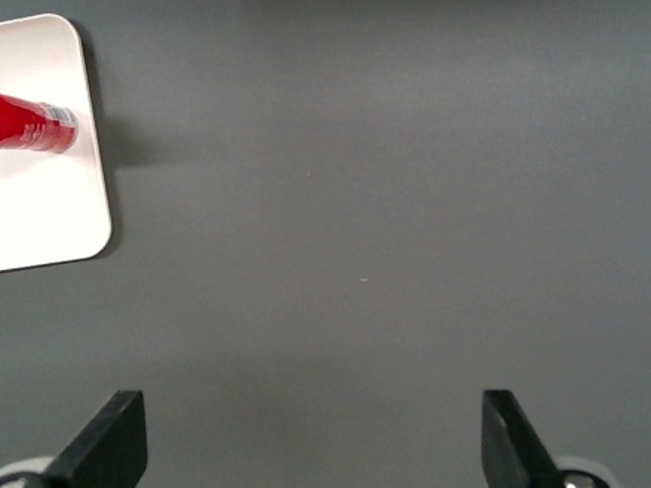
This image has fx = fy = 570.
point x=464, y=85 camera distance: 0.58 meters.
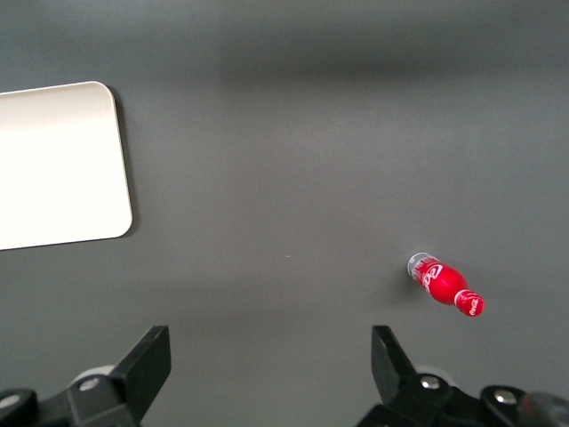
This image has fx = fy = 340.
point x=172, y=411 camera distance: 0.63 meters.
